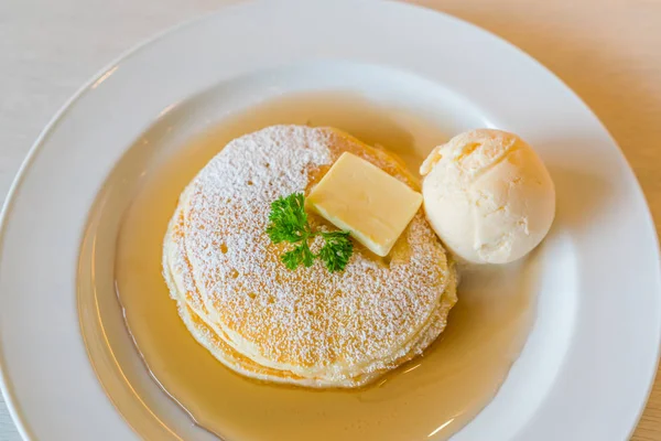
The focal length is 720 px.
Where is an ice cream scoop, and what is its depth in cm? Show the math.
Position in the image: (488, 196)
Opposite edges: (444, 144), (532, 248)
Size in pixels = √((532 - 444)² + (248 - 144)²) = 136 px
Actual size ≈ 5.3 cm
Distance from the camera = focal length · actual size / size in pixels = 720 · 5.3 / 136 = 28.1 cm
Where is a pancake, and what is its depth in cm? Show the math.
Position in the image: (300, 298)
Opposite edges: (181, 196), (423, 348)
Size in pixels = √((423 - 181)² + (348 - 196)²) = 286 px
Actual size ≈ 11.2 cm
Distance from the camera = focal length · actual size / size in pixels = 720 · 11.2 / 286 = 28.2 cm
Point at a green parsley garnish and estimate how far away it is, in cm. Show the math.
Position in the image: (302, 234)
Opposite edges: (271, 210), (345, 266)
Size in pixels = √((345 - 271)² + (266 - 210)²) = 93 px
Actual size ≈ 3.6 cm
Distance from the camera = focal length · actual size / size in pixels = 720 · 3.6 / 93 = 27.9 cm
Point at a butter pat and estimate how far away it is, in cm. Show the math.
Position in the image: (365, 202)
Opposite edges: (322, 179), (405, 225)
Size in pixels = √((405 - 322)² + (225 - 179)²) = 95 px
Actual size ≈ 3.8 cm
Distance from the camera = focal length · actual size / size in pixels = 720 · 3.8 / 95 = 28.8 cm
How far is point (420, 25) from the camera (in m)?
0.35
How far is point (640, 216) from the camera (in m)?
0.29
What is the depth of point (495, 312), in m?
0.30
